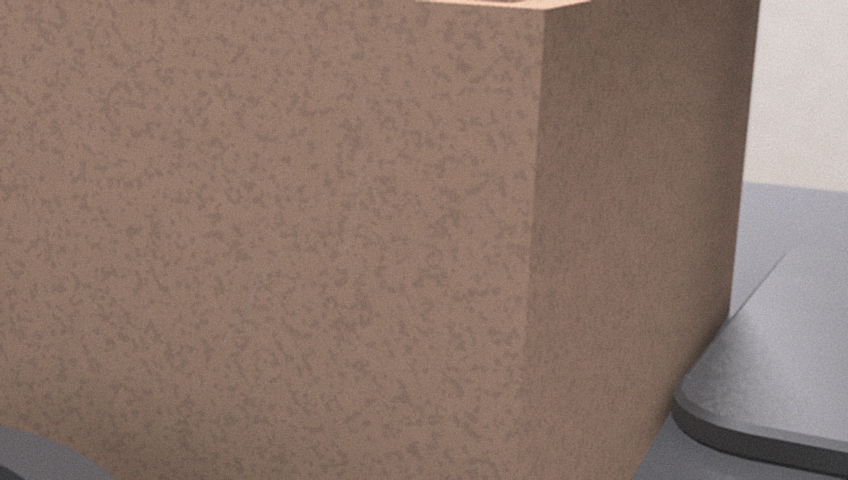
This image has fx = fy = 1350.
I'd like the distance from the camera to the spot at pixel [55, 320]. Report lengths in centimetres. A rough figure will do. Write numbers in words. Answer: Twenty-six centimetres.
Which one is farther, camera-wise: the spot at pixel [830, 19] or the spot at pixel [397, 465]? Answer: The spot at pixel [830, 19].
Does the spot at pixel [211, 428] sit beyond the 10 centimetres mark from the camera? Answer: Yes.
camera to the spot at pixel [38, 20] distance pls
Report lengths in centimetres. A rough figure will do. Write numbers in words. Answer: Twenty-four centimetres.
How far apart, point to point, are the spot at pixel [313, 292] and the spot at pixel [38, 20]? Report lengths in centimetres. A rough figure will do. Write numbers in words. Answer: Seven centimetres.
